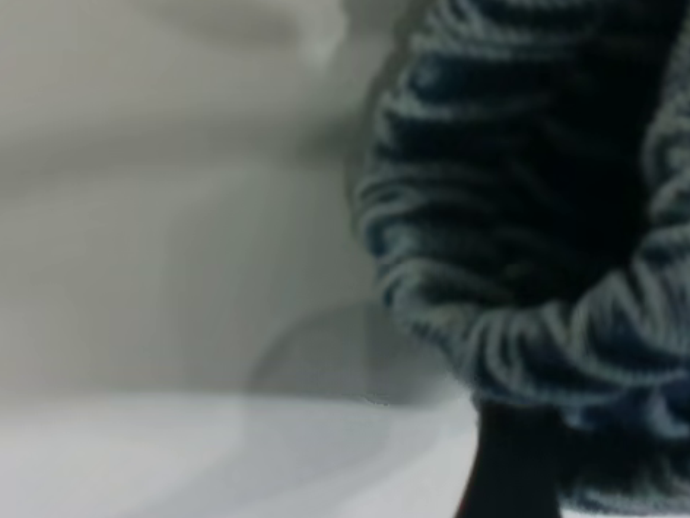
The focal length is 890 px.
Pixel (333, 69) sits 12.6 centimeters from the camera.
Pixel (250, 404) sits 13.9 centimeters from the camera.
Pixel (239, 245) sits 12.9 centimeters from the camera.
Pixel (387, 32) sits 12.8 centimeters from the camera.
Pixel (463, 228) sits 11.9 centimeters from the camera.
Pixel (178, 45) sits 11.6 centimeters from the camera.
